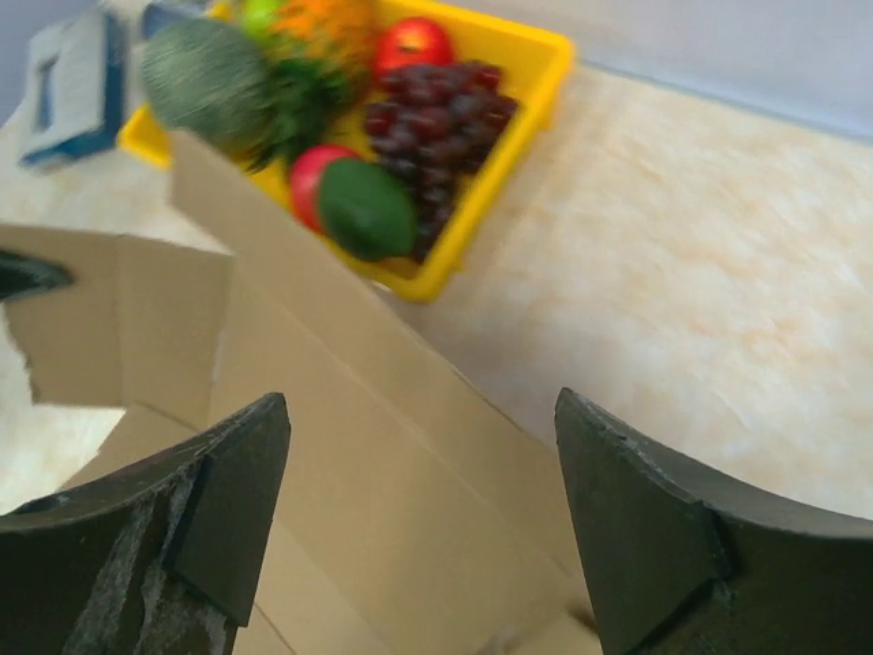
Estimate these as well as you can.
| the yellow fruit tray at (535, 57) distance from fingertips | 39 centimeters. |
| Euclidean distance to the cardboard box at (423, 539) from fingertips | 18 centimeters. |
